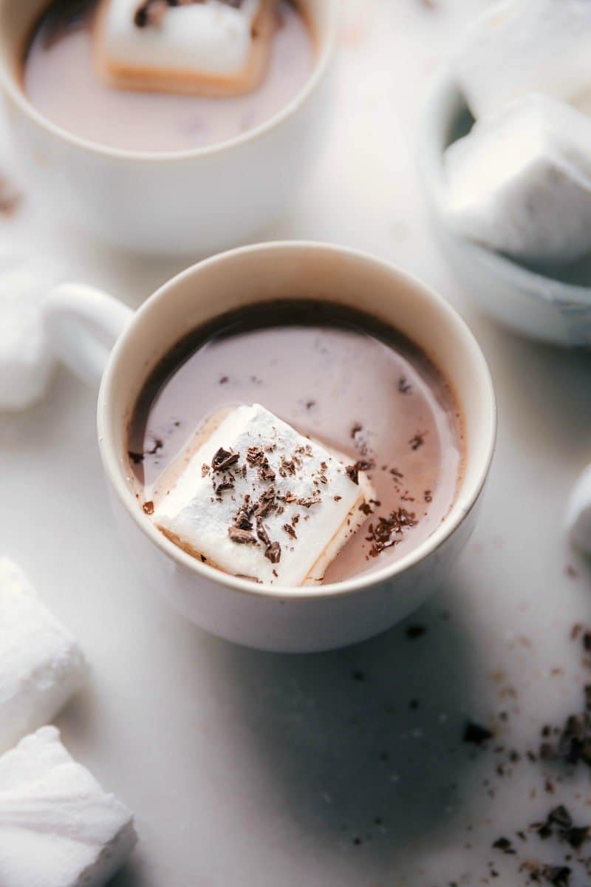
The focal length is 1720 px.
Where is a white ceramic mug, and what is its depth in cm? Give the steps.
Position in the image: (200, 306)
Edge pixels: (176, 278), (399, 618)
Span in pixels = √((399 − 176)² + (618 − 278)²) = 407 px
Actual span ≈ 9.4 cm
Distance = focal length × actual span / span in pixels = 1720 × 9.4 / 407 = 39.7 cm
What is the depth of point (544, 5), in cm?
44.0
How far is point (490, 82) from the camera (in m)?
0.443
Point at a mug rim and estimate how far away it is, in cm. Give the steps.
Position in the image: (298, 591)
Edge pixels: (100, 449), (493, 417)
Span in pixels = √((493 − 100)² + (449 − 417)²) = 394 px
Actual span ≈ 8.8 cm
Distance = focal length × actual span / span in pixels = 1720 × 8.8 / 394 = 38.4 cm
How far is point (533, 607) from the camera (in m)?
0.441
